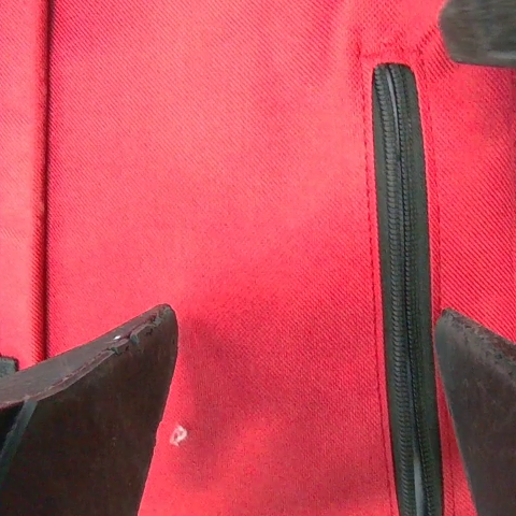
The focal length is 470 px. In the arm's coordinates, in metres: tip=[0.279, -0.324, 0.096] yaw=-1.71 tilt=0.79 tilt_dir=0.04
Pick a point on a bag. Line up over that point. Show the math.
Bag: pixel (248, 163)
Where the gripper would land: (304, 317)
Offset right in the image ≈ -0.018 m
Offset up in the image ≈ 0.049 m
Image right, in the arm's axes = (cos(yaw), sin(yaw)) = (cos(-1.71), sin(-1.71)) = (-0.139, -0.990)
Image up, in the arm's axes = (-sin(yaw), cos(yaw)) = (0.990, -0.139)
Move = offset right * image right + offset up * image up = -0.018 * (-0.139, -0.990) + 0.049 * (0.990, -0.139) = (0.051, 0.011) m
New position = tip + move = (0.279, -0.324) + (0.051, 0.011) = (0.330, -0.313) m
Length of the move = sqrt(0.051^2 + 0.011^2) = 0.052 m
Lined up before moving (within 0.02 m)? 0.052 >= 0.02, so no
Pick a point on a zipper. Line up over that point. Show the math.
Zipper: pixel (401, 187)
Where the gripper would land: (304, 317)
Offset right in the image ≈ 0.030 m
Offset up in the image ≈ 0.041 m
Image right, in the arm's axes = (cos(yaw), sin(yaw)) = (cos(-1.71), sin(-1.71)) = (-0.139, -0.990)
Image up, in the arm's axes = (-sin(yaw), cos(yaw)) = (0.990, -0.139)
Move = offset right * image right + offset up * image up = 0.030 * (-0.139, -0.990) + 0.041 * (0.990, -0.139) = (0.036, -0.035) m
New position = tip + move = (0.279, -0.324) + (0.036, -0.035) = (0.315, -0.359) m
Length of the move = sqrt(0.036^2 + (-0.035)^2) = 0.050 m
Lined up before moving (within 0.02 m)? 0.050 >= 0.02, so no
